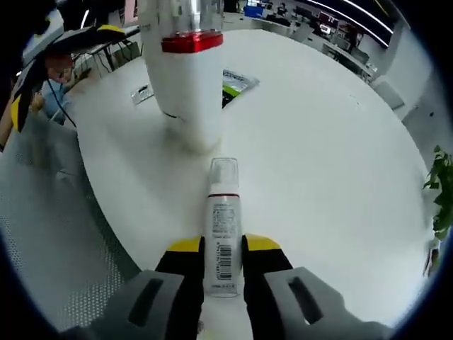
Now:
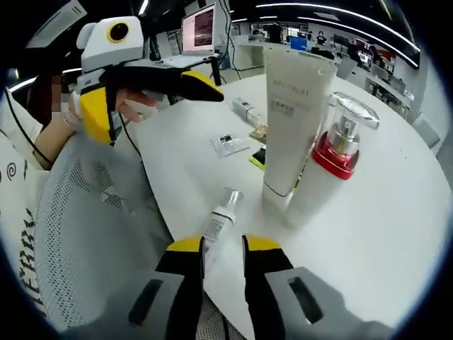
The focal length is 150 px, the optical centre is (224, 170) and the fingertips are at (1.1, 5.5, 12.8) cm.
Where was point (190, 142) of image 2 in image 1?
[114, 99]
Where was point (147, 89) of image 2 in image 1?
[73, 51]
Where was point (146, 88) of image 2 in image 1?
[72, 51]
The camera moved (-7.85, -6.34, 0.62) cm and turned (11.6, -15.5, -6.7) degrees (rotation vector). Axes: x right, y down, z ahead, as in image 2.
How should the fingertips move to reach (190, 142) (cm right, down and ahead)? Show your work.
In image 1: (114, 99)
Lens distortion: too large to triangulate
Depth ≈ 32.3 cm
Right of the camera ≈ -7.4 cm
Down from the camera ≈ -6.2 cm
Offset = (right, down, depth) − fingertips = (-7.4, -6.2, 32.3) − (1.1, 5.5, 12.8) = (-8.5, -11.7, 19.5) cm
Would closing now pinch that exact spot? no
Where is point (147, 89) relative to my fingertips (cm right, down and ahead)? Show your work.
In image 1: (73, 51)
Lens distortion: too large to triangulate
Depth ≈ 13.7 cm
Right of the camera ≈ -8.8 cm
Down from the camera ≈ -9.2 cm
Offset = (right, down, depth) − fingertips = (-8.8, -9.2, 13.7) − (1.1, 5.5, 12.8) = (-9.9, -14.7, 0.9) cm
Would closing now pinch that exact spot? no
